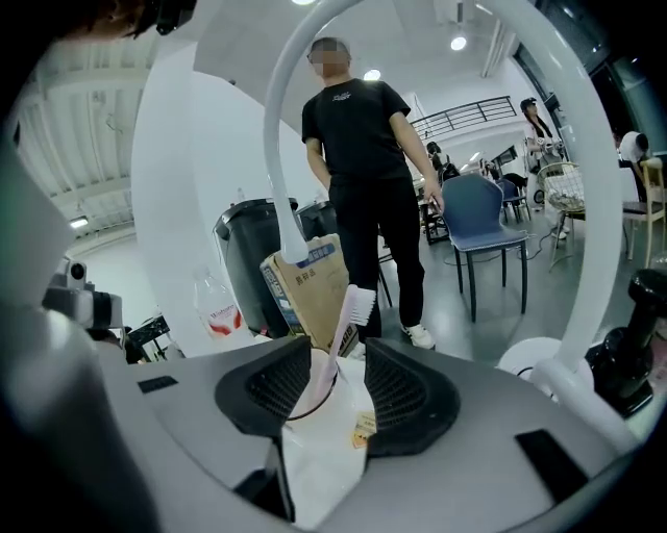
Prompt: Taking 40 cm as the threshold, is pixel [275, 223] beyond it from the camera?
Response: Yep

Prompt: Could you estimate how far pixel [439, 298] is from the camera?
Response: Around 105.5 cm

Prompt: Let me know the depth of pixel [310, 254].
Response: Around 87.4 cm

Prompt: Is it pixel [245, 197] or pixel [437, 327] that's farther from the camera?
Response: Pixel [245, 197]

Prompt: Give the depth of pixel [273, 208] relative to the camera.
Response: Around 94.7 cm

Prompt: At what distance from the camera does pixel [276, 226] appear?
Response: Around 94.3 cm

